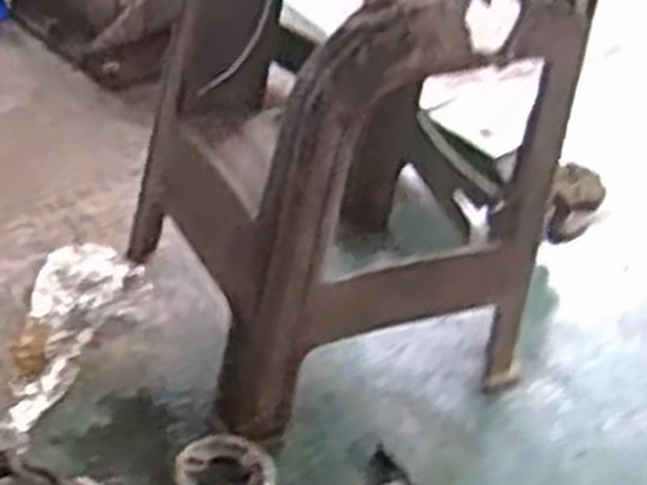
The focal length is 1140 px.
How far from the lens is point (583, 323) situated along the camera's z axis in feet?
6.198

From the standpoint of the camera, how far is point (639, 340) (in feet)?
6.082

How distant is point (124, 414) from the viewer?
154.4cm

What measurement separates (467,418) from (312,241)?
0.412 metres

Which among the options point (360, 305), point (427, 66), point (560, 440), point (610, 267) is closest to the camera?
point (427, 66)

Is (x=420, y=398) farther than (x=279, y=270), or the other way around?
(x=420, y=398)

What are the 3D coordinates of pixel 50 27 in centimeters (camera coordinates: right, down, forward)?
(-56.4, -44.3, 235.8)

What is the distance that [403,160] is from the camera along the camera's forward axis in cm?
190.1

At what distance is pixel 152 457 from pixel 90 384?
0.164m

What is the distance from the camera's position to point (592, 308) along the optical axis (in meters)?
1.920

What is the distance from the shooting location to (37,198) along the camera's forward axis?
1.899 m

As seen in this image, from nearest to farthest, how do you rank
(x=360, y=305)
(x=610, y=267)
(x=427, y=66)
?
(x=427, y=66)
(x=360, y=305)
(x=610, y=267)

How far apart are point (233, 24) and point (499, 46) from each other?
14.31 inches

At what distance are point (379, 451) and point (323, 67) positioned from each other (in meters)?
0.551

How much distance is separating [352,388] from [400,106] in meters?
0.479

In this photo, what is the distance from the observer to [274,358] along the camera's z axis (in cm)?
143.8

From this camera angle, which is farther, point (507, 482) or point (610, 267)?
point (610, 267)

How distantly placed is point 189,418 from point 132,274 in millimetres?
258

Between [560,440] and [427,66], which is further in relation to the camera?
[560,440]

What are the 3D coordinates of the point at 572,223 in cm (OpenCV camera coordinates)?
(40.0, -2.9, 188.3)

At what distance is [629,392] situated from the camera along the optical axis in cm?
174.2

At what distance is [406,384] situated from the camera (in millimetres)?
1672

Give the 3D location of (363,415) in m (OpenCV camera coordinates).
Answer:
(0.056, 0.246, 1.608)
